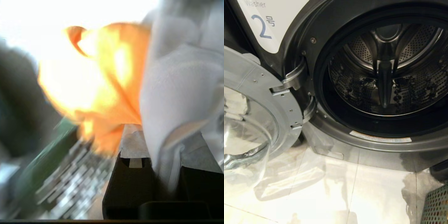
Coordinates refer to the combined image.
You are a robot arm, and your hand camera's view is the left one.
Taking depth into account, the spot at pixel (14, 35) and the spot at pixel (34, 127) are 235mm apart.
Along the camera's viewing axis, the spot at pixel (12, 33) is 515mm out.
In the real scene, the spot at pixel (1, 64) and the spot at pixel (28, 134) are separated by 186mm, point to point.
The camera is separated from the spot at pixel (34, 127) by 581mm.
The camera depth at the spot at pixel (62, 152) is 589mm.
From the viewpoint of this photo, the spot at pixel (1, 64) is 540mm away.
The camera is separated from the spot at pixel (35, 144) by 592mm.
